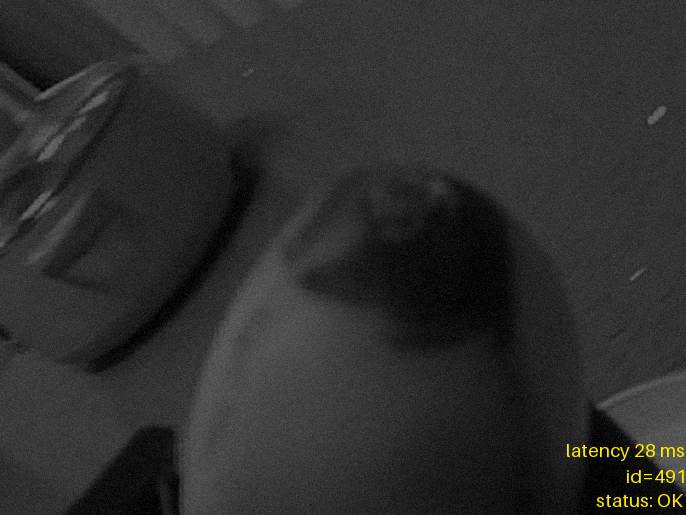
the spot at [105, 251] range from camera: 802 mm.
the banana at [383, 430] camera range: 82 mm.
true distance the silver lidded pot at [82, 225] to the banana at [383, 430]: 732 mm.
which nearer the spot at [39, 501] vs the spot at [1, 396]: The spot at [39, 501].
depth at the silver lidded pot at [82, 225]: 786 mm.
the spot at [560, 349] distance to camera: 92 mm.
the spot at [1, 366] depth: 1133 mm.
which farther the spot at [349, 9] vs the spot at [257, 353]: The spot at [349, 9].
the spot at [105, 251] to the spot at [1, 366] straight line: 397 mm.
